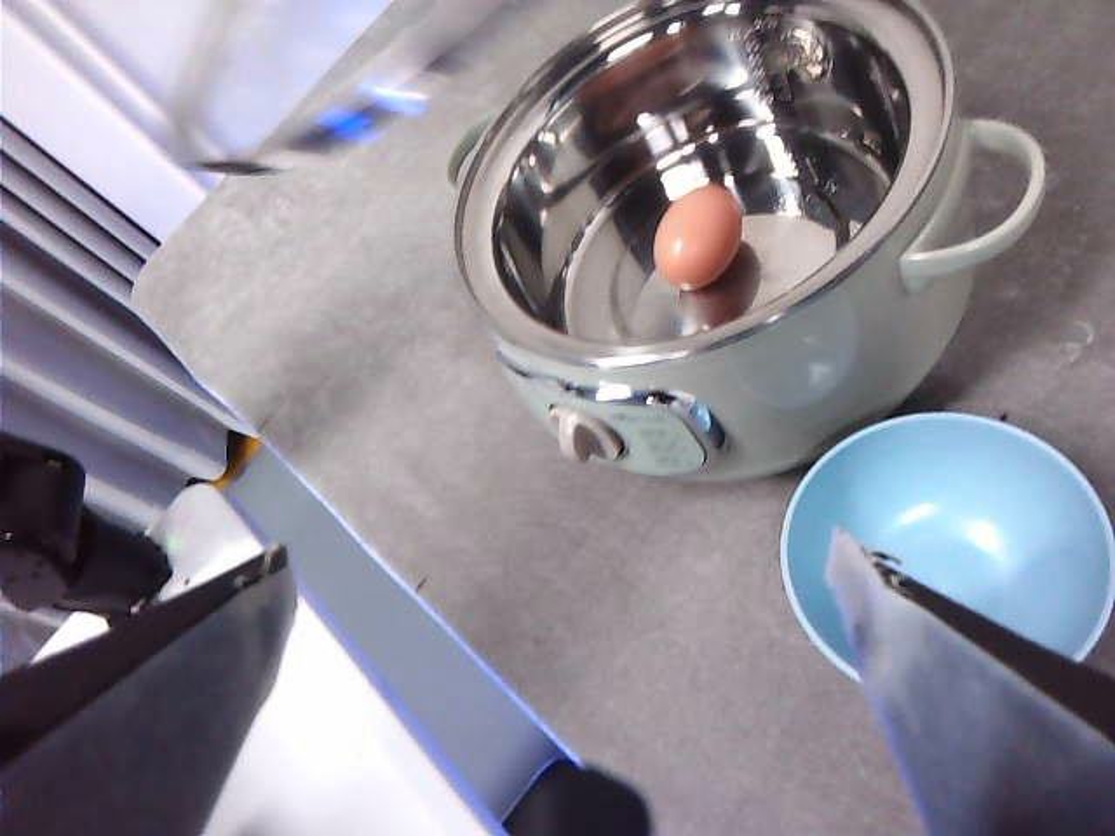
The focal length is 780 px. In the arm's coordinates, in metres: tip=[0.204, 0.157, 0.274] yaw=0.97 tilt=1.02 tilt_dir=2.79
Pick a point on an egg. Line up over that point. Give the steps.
Egg: at (697, 235)
Where the gripper would land: (797, 806)
Offset right in the image ≈ 0.002 m
Offset up in the image ≈ 0.252 m
Image right, in the arm's axes = (cos(yaw), sin(yaw)) = (cos(0.97), sin(0.97)) = (0.565, 0.825)
Image up, in the arm's axes = (-sin(yaw), cos(yaw)) = (-0.825, 0.565)
Move = offset right · image right + offset up · image up = 0.002 · (0.565, 0.825) + 0.252 · (-0.825, 0.565) = (-0.207, 0.144) m
Target = tip + move = (0.204, 0.157) + (-0.207, 0.144) = (-0.003, 0.301) m
Length of the move = √((-0.207)² + 0.144²) = 0.252 m
Lined up to begin with (within 0.02 m)? 0.252 ≥ 0.02, so no
